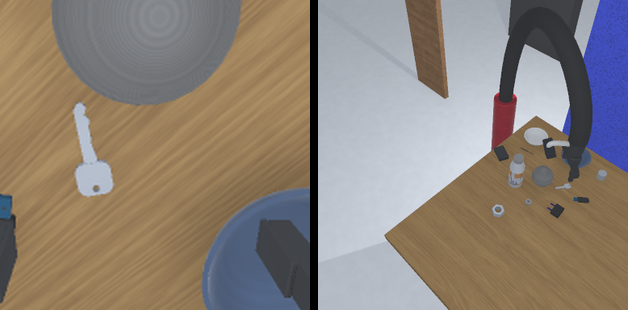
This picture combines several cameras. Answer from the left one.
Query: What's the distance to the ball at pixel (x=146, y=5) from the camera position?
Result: 105 millimeters
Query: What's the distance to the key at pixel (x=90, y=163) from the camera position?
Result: 188 millimeters
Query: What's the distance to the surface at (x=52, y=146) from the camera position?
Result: 184 millimeters
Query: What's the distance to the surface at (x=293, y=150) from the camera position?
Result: 207 millimeters
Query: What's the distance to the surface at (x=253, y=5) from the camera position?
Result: 176 millimeters
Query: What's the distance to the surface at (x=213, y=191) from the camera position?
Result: 209 millimeters
